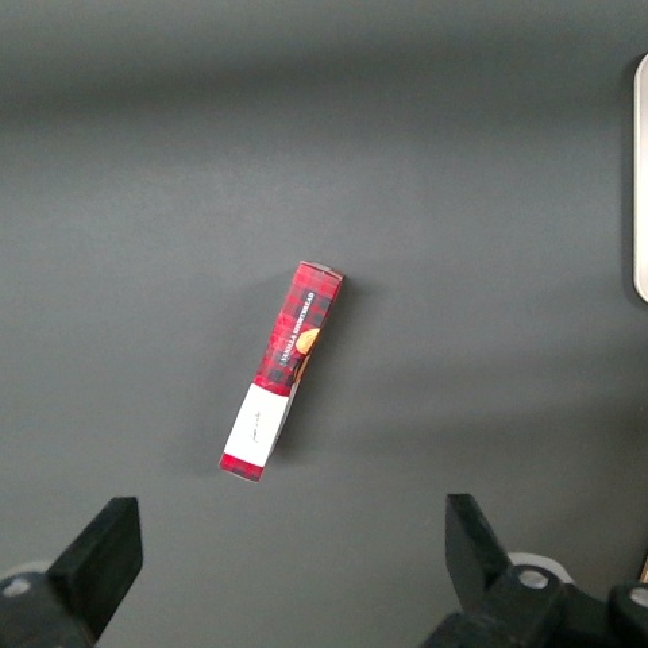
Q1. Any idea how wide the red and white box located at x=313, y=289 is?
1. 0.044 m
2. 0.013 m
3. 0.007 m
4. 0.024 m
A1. 1

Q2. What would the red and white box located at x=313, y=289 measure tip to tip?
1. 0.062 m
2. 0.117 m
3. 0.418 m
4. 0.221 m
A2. 4

